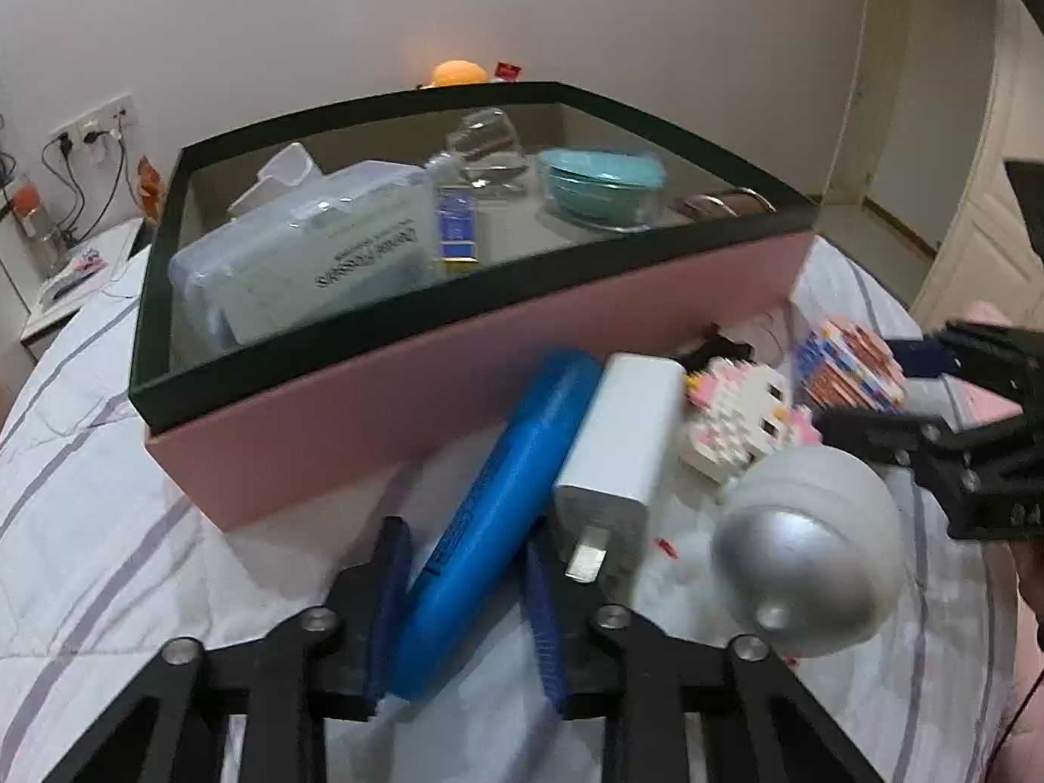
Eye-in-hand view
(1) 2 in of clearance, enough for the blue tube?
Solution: Yes.
